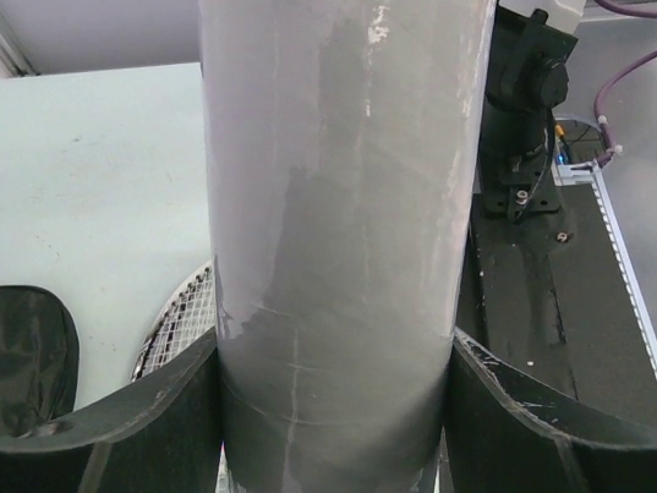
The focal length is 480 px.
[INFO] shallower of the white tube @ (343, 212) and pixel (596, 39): white tube @ (343, 212)
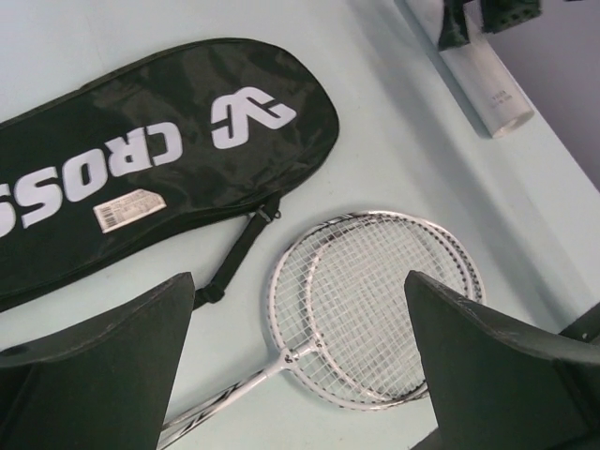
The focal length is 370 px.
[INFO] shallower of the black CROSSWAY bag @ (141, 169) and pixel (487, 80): black CROSSWAY bag @ (141, 169)
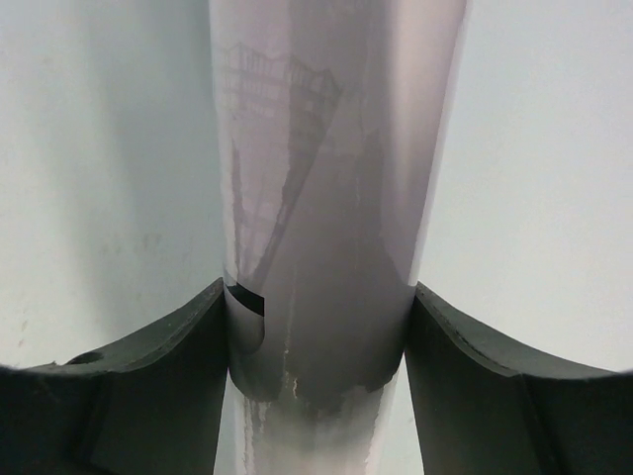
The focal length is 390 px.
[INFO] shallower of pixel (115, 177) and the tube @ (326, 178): tube @ (326, 178)
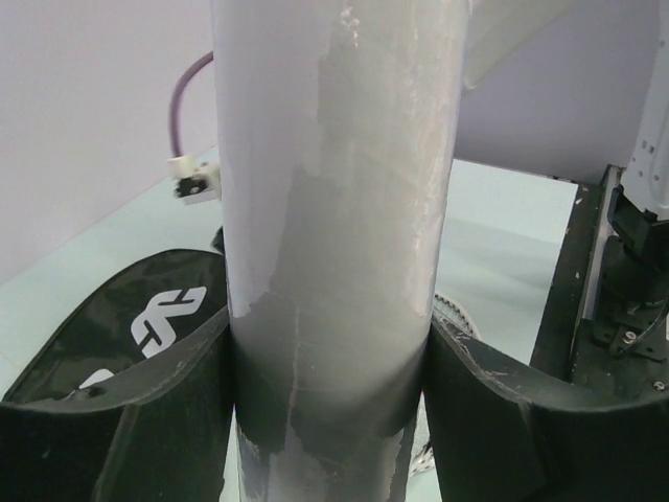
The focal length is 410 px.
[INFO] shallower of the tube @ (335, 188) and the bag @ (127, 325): tube
